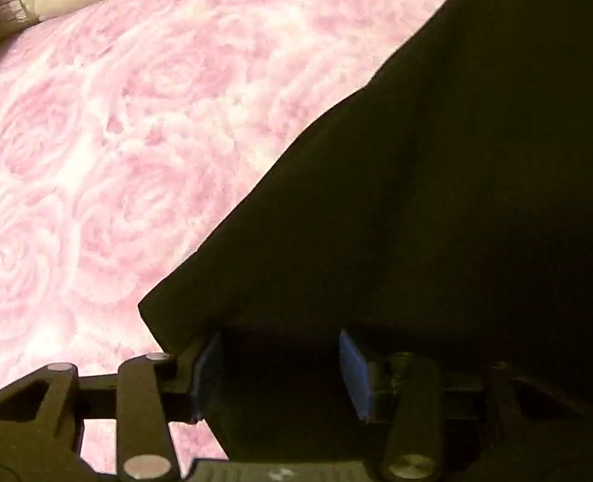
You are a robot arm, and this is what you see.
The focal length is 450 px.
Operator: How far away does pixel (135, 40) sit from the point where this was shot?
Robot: 30.8cm.
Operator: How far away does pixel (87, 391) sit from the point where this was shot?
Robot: 8.9cm.
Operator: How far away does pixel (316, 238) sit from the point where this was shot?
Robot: 16.6cm.
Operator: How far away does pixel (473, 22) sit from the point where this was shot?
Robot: 19.0cm.
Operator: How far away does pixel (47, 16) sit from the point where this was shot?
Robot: 37.5cm.
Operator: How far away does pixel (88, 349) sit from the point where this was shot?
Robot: 23.2cm.
